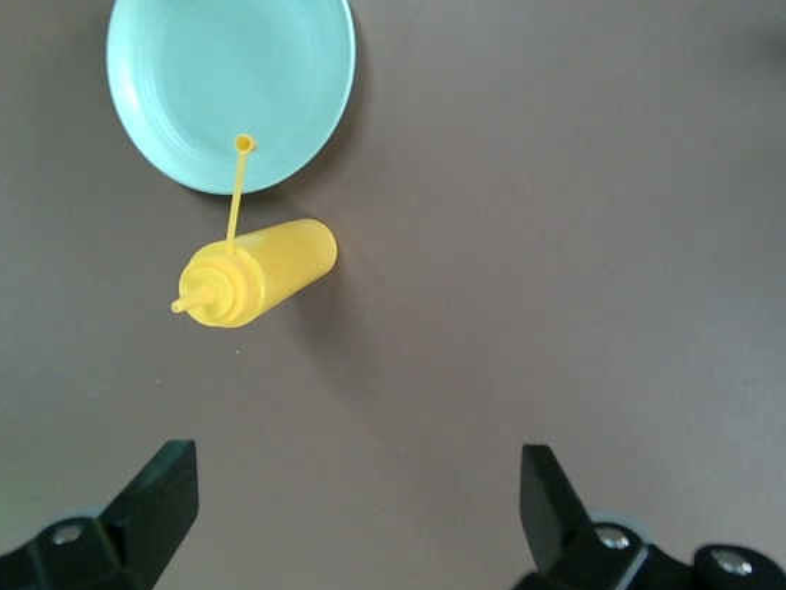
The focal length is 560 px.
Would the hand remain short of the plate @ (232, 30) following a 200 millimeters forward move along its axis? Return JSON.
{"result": true}
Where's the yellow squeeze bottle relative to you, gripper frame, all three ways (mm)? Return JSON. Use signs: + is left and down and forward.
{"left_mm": 70, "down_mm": -34, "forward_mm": 125}
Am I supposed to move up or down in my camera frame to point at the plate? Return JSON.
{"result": "up"}
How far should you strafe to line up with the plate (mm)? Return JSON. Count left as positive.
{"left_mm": 114}
